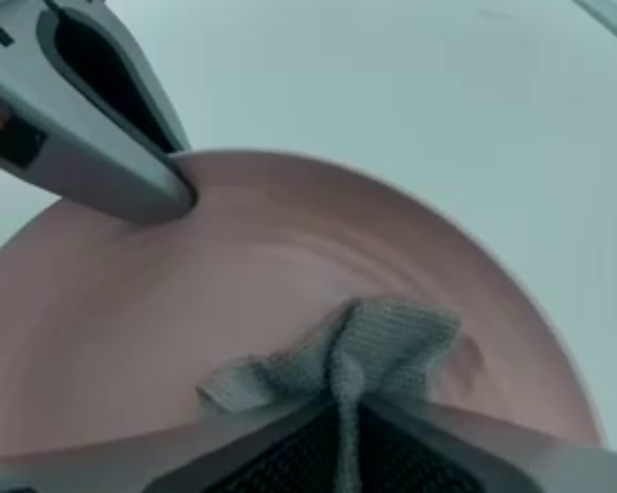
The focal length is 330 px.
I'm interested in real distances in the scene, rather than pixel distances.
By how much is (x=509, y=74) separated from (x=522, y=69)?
17mm

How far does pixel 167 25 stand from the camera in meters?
0.295

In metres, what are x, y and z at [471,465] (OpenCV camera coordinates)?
(0.033, 0.048, 0.060)

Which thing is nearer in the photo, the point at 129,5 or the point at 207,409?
the point at 207,409

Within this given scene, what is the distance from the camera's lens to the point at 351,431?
0.105 m

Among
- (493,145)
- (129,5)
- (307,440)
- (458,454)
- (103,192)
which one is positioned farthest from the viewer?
(129,5)

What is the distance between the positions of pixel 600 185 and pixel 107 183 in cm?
24.4

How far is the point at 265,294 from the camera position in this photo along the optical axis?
13.5cm

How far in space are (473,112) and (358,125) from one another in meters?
0.077

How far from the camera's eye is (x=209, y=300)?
138 millimetres

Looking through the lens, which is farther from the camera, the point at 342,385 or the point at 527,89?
the point at 527,89

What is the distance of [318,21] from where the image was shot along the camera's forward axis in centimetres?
26.4

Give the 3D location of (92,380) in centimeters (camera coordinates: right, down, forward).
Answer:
(-9.4, 5.8, 13.2)

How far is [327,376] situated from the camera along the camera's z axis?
114 mm

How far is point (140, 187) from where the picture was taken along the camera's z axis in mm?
117

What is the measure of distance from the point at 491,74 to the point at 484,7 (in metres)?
0.136

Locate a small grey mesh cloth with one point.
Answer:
(351, 356)

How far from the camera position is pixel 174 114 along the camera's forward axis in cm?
14.2
